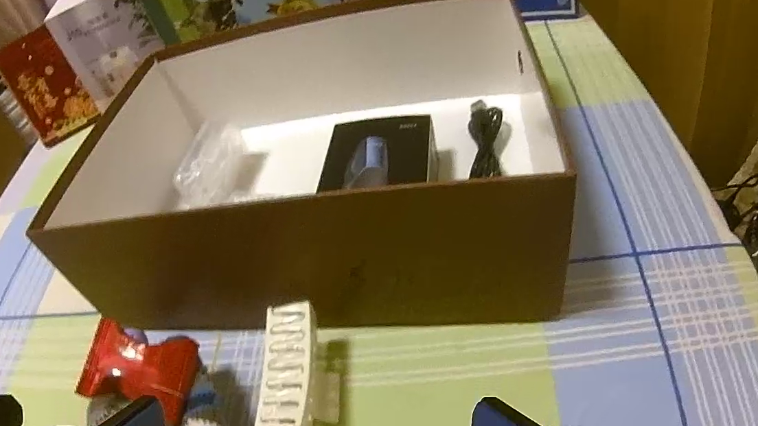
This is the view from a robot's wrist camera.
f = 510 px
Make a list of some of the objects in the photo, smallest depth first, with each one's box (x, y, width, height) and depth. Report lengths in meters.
1. black box: [317, 115, 120, 77], 0.364 m
2. black coiled cable: [468, 100, 36, 79], 0.387 m
3. white plastic object: [174, 122, 72, 87], 0.419 m

